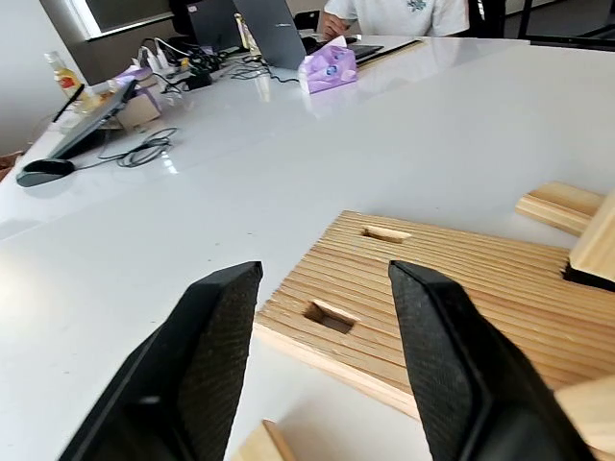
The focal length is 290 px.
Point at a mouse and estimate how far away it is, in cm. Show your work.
Position in the image: (39, 172)
Edges: (16, 178), (72, 163)
Apparent size = √((72 - 16)² + (178 - 163)²) = 58 px
Physical size ≈ 11.3 cm
Depth = focal length × physical size / apparent size = 290 × 11.3 / 58 = 56.5 cm
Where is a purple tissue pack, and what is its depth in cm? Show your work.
Position in the image: (330, 67)
Edges: (298, 75), (355, 59)
Apparent size = √((355 - 298)² + (75 - 59)²) = 59 px
Physical size ≈ 12.8 cm
Depth = focal length × physical size / apparent size = 290 × 12.8 / 59 = 62.9 cm
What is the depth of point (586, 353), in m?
0.15
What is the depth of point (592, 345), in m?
0.15
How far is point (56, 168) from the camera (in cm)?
57.9
